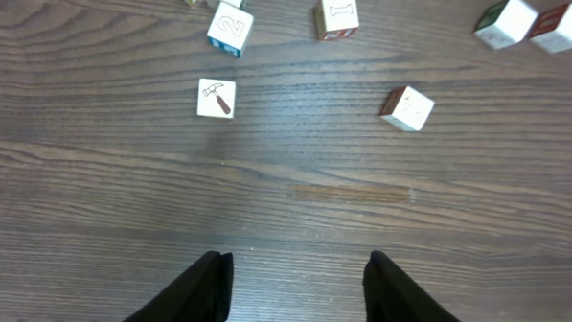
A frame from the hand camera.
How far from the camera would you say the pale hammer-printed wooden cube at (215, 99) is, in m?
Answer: 0.259 m from the camera.
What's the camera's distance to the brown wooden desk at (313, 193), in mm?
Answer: Around 306 mm.
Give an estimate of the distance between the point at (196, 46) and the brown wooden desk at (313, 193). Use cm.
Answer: That's roughly 17.5 cm.
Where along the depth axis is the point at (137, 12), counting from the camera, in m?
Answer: Somewhere near 0.273 m.
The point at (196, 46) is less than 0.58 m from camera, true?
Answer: yep
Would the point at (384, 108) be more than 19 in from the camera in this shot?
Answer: nope
